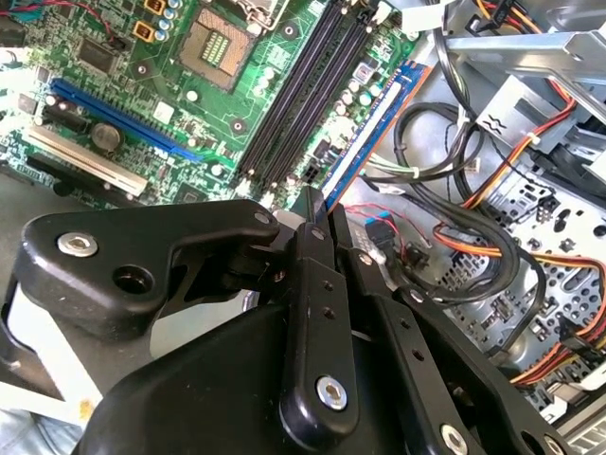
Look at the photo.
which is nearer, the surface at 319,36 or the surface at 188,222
the surface at 188,222
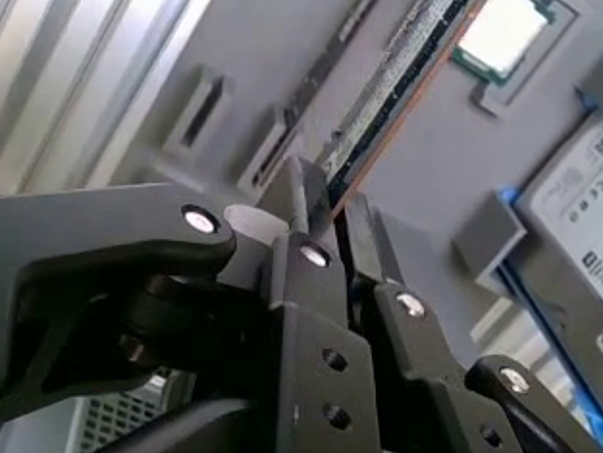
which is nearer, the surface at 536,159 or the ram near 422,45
the ram near 422,45
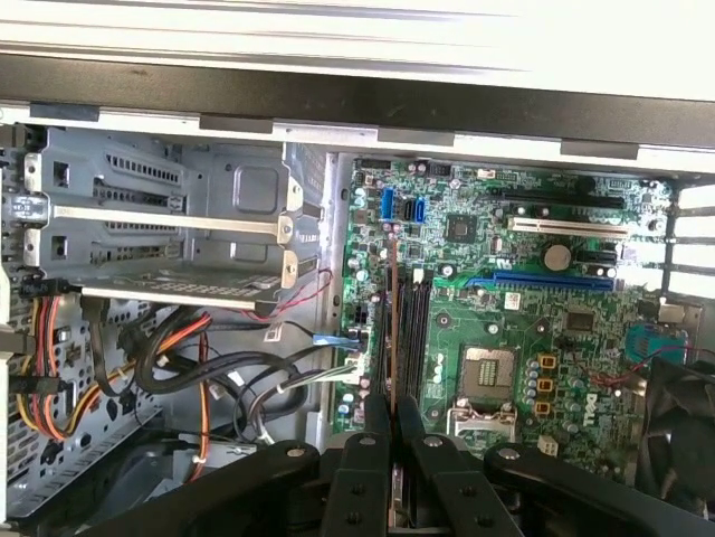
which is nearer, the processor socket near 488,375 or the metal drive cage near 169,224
the metal drive cage
